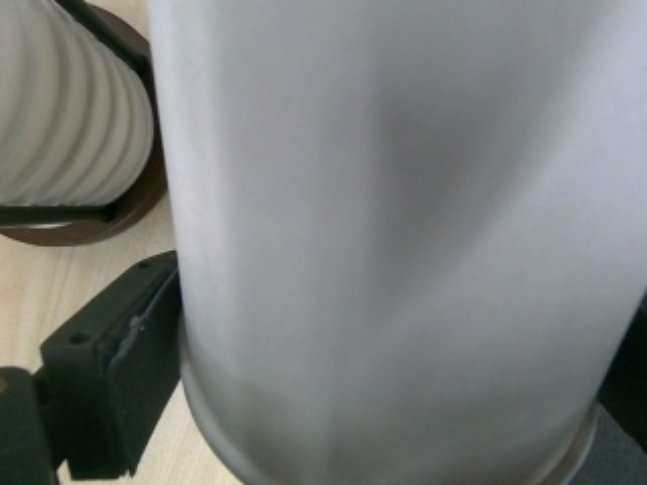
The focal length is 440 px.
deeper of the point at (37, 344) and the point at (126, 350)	the point at (37, 344)
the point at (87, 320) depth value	6.3 cm
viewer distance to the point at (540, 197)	4.2 cm
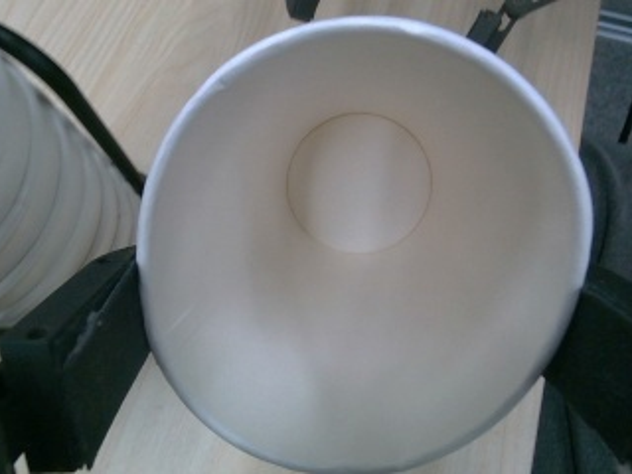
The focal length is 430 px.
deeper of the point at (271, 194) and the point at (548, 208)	the point at (271, 194)
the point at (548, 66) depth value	28.7 cm
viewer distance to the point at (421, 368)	9.7 cm
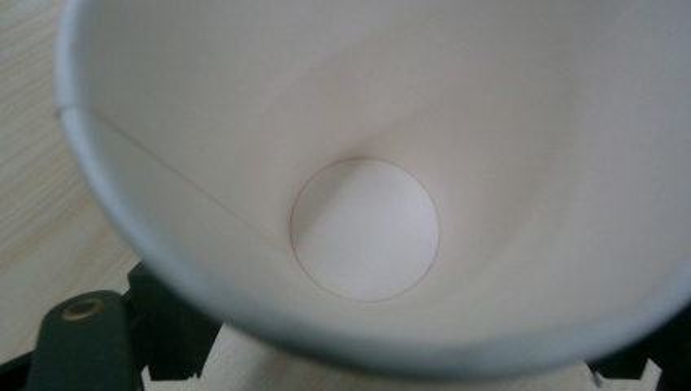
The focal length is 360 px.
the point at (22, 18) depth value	18.0 cm
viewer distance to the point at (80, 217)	14.5 cm
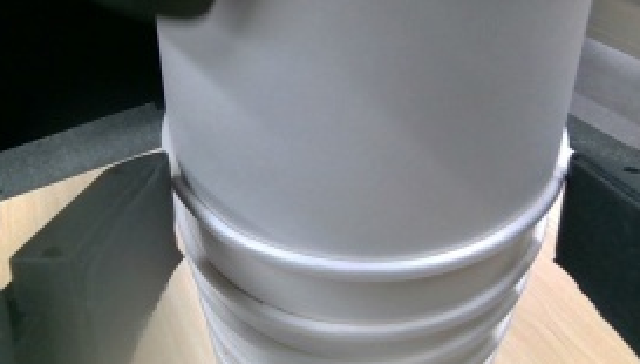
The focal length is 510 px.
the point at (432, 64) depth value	6.0 cm
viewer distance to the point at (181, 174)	8.9 cm
